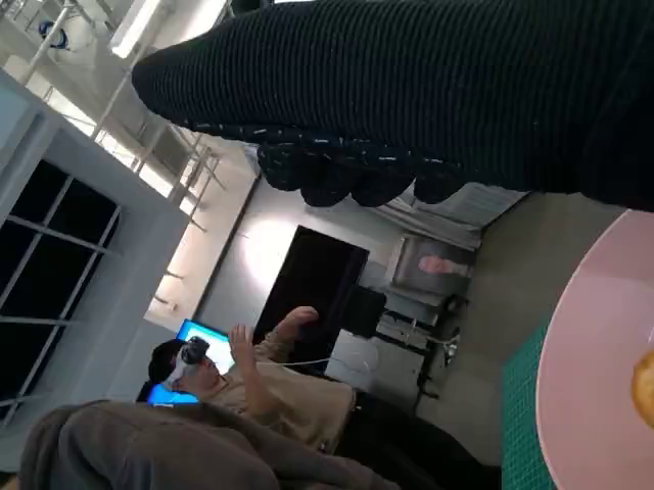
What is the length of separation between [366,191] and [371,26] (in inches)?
2.54

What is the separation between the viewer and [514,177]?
0.069 m

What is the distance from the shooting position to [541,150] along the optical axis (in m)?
0.064

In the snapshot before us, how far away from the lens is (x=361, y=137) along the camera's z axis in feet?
0.251

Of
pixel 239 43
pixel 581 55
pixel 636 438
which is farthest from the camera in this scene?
pixel 636 438

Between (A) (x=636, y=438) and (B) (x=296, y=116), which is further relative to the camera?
(A) (x=636, y=438)

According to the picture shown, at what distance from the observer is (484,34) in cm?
6.6

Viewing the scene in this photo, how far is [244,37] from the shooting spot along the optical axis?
0.267ft

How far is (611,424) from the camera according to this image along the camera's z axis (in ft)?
0.805

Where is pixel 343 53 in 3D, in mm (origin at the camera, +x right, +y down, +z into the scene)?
(3, -34, 73)

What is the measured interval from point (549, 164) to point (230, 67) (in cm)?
6.1

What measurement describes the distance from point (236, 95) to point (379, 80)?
0.029 meters

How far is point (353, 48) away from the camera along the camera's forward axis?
73 millimetres

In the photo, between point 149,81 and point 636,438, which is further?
point 636,438

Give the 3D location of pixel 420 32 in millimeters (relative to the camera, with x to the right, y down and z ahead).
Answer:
(16, -36, 70)

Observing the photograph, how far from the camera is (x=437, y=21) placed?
0.226 ft

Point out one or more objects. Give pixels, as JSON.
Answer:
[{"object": "person", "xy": [236, 378]}]
